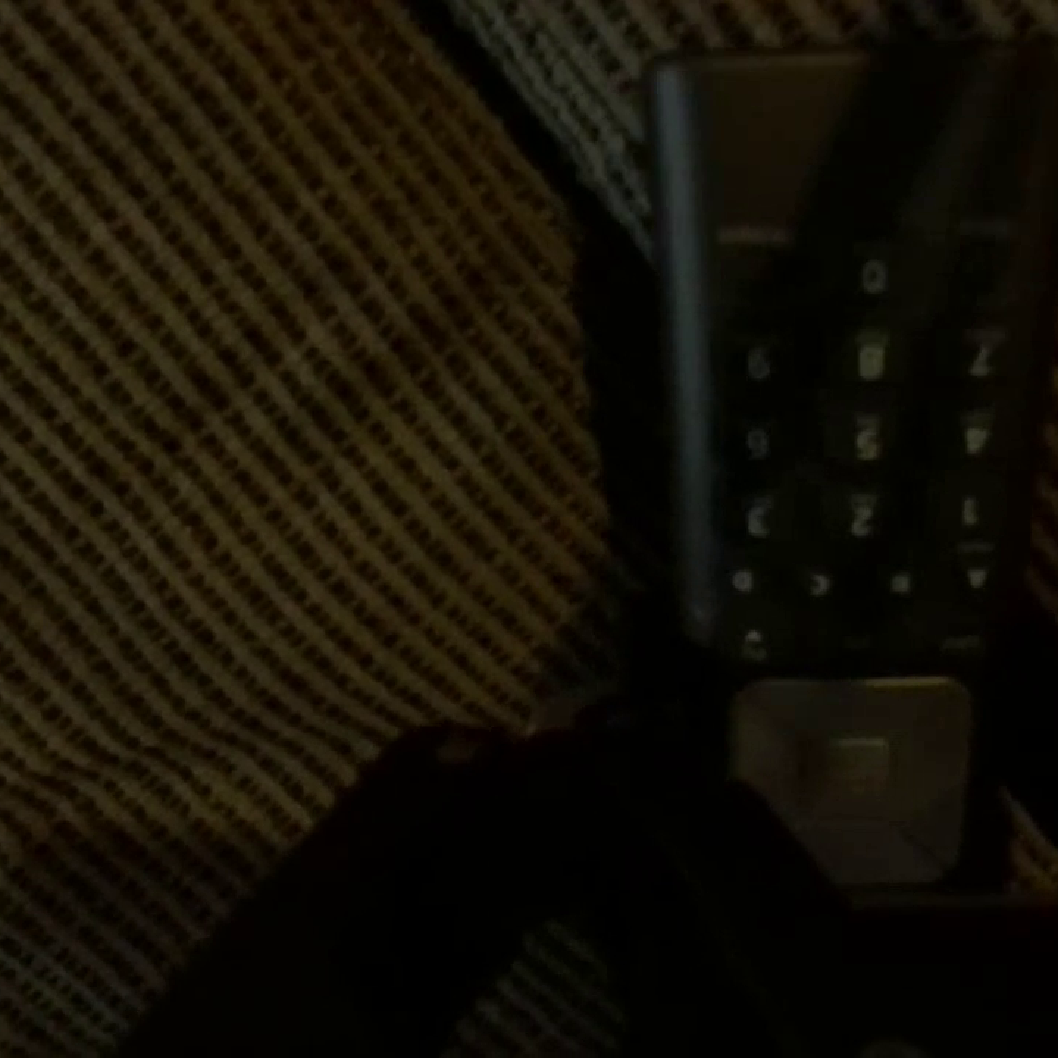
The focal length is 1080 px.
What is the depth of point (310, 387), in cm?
15.6
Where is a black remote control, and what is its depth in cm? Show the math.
Location: (861, 171)
Opposite edges: (669, 370), (1048, 355)
Apparent span = √((1048 − 669)² + (370 − 355)²) = 379 px
Actual span ≈ 4.4 cm
Depth = focal length × actual span ÷ apparent span = 1080 × 4.4 ÷ 379 = 12.5 cm
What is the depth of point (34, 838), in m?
0.17
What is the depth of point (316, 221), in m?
0.15
